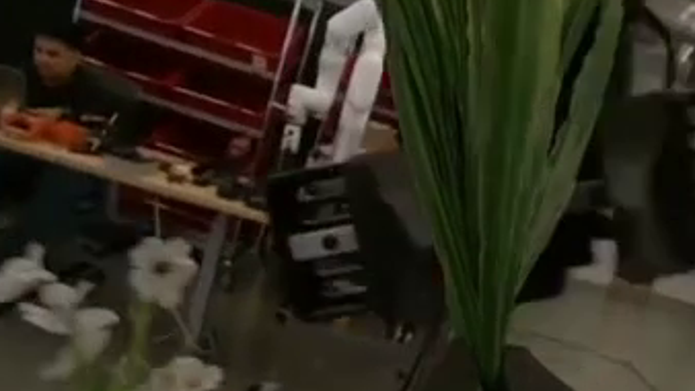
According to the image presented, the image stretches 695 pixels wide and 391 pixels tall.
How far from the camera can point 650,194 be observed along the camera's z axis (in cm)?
21.2

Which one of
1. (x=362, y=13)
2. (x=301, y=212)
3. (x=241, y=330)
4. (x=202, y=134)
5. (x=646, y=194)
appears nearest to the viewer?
(x=646, y=194)

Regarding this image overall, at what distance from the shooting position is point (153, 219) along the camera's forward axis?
3.82 m

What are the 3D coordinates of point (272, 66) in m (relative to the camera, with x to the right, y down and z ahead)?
(-0.399, -0.705, 3.901)

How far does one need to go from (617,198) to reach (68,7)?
4.17 m

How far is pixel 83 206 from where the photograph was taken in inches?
137.27

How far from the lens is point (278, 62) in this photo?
153.13 inches

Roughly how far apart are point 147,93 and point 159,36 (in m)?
0.32

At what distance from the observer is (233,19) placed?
3.92 metres

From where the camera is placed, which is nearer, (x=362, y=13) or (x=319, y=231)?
(x=319, y=231)

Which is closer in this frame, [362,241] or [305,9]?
[362,241]

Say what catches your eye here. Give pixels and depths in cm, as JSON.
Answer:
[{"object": "stems", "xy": [490, 118], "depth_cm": 10.0}]

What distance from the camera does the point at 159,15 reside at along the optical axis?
3.88 m

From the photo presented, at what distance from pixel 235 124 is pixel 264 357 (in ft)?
4.51

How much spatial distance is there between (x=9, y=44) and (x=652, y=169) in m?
4.16

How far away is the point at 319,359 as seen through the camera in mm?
3217

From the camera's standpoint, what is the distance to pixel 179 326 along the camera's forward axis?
3.08 metres

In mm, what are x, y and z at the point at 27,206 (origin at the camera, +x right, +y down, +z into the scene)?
(-1468, 66, 3314)
